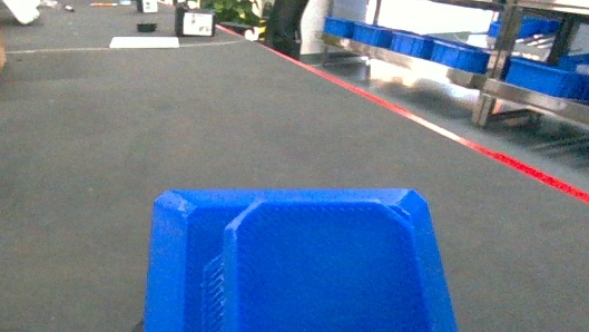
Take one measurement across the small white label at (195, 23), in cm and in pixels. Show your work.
Physical span ≈ 10.2 cm
Edge pixels: (183, 23), (213, 25)
Span in the image = √((213 - 183)² + (25 - 23)²) = 30 px
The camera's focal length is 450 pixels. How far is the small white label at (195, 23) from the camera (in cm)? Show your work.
Depth = focal length × physical span / span in the image = 450 × 10.2 / 30 = 153.0 cm
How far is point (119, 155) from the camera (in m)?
0.692
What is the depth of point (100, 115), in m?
0.846
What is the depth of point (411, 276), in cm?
6.5
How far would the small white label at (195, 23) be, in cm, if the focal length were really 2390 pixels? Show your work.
Depth = focal length × physical span / span in the image = 2390 × 10.2 / 30 = 812.6 cm
